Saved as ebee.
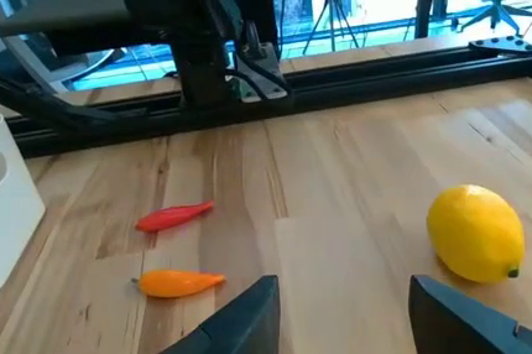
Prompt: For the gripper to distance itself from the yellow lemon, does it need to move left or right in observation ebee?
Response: left

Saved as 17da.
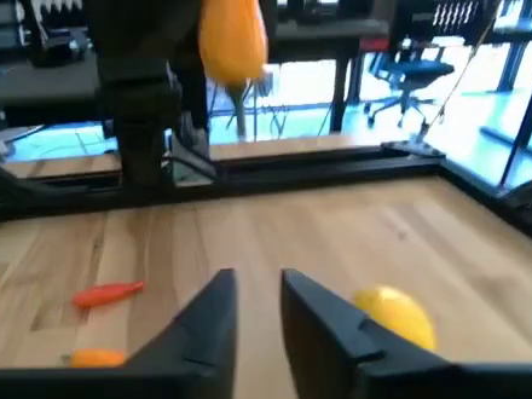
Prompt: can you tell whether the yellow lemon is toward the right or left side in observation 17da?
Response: right

